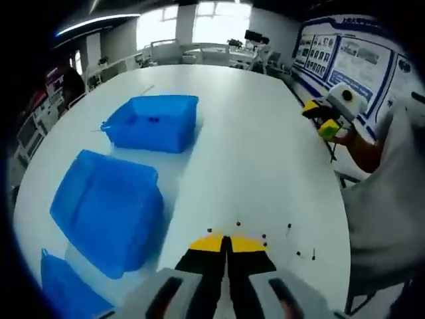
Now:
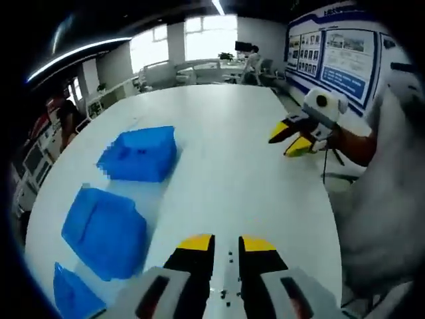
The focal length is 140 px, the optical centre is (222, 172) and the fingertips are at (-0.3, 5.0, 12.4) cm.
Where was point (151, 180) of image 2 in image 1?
[169, 150]
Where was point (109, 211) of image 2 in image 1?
[116, 181]
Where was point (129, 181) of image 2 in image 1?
[138, 150]
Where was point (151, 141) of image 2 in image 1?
[168, 108]
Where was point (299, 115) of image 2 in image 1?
[324, 102]
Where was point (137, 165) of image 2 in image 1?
[150, 132]
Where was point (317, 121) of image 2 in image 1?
[339, 113]
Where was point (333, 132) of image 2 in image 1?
[351, 127]
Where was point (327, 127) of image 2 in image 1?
[348, 120]
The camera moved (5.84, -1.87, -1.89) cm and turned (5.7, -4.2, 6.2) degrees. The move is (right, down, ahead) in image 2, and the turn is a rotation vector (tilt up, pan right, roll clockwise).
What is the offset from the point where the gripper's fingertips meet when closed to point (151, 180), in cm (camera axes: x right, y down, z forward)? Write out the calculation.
Match in image 1: (169, 150)
Lens distortion: too large to triangulate
Depth by eye ≈ 23.5 cm
Right of the camera ≈ -13.1 cm
Down from the camera ≈ 1.4 cm
Offset = (right, down, depth) - fingertips = (-13.1, 1.4, 23.5) - (-0.3, 5.0, 12.4) = (-12.8, -3.6, 11.1) cm
Between the fingers? no
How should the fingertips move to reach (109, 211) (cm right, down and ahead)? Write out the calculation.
Match in image 1: (116, 181)
Lens distortion: too large to triangulate
Depth by eye ≈ 18.7 cm
Right of the camera ≈ -20.8 cm
Down from the camera ≈ 7.0 cm
Offset = (right, down, depth) - fingertips = (-20.8, 7.0, 18.7) - (-0.3, 5.0, 12.4) = (-20.5, 2.0, 6.3) cm
Between the fingers? no
